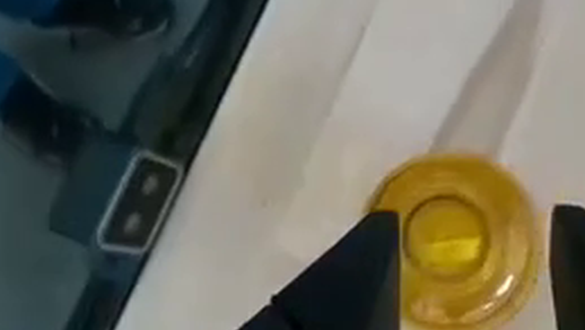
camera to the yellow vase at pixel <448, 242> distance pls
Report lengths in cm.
21.1
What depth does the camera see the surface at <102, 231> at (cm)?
31.5
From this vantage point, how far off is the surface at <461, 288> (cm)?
21.8
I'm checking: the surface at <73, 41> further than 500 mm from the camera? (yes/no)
Yes
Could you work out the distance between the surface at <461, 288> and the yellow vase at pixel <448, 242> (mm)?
17
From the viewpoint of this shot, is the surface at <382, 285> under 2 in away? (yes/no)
No
